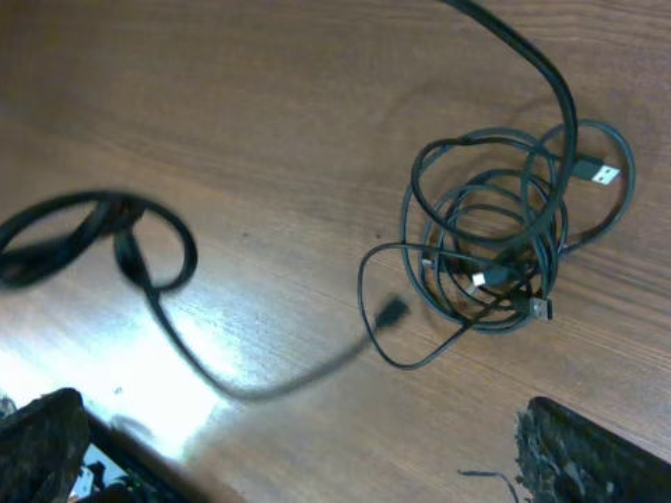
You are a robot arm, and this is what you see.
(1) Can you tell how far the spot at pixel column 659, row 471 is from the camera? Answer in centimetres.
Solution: 6.6 centimetres
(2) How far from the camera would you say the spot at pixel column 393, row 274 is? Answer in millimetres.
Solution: 370 millimetres
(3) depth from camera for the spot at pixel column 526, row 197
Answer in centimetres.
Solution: 32.3 centimetres
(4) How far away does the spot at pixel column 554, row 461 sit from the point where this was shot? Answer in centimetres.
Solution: 8.5 centimetres
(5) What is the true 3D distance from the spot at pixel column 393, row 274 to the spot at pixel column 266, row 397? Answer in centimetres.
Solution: 17.0 centimetres
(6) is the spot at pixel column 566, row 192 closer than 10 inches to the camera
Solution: No
